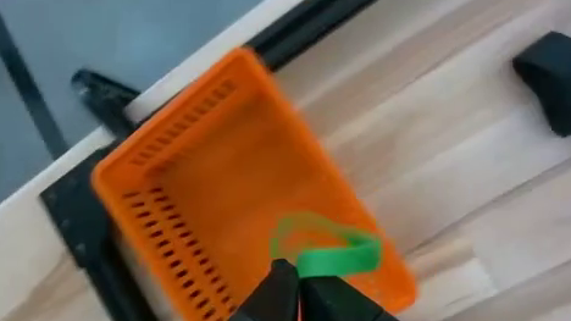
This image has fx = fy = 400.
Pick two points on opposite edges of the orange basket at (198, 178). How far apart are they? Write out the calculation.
Real size: about 11.4 cm
Edge pixels: (163, 287), (336, 167)
Apparent size = sqrt((336 - 163)^2 + (287 - 167)^2) = 211 px
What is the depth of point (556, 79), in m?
0.20
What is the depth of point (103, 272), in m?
0.27
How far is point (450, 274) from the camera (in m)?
0.23
